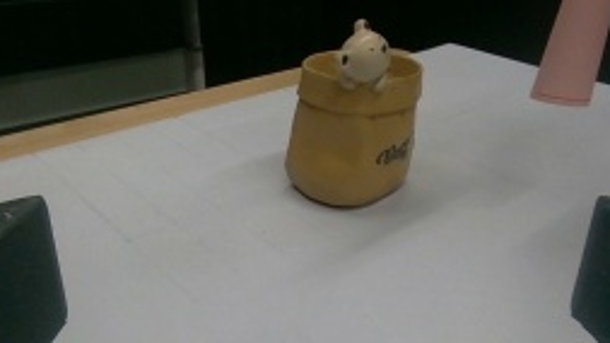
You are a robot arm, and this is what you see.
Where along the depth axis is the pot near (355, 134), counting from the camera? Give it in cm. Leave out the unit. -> 30.1
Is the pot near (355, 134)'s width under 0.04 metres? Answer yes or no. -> no
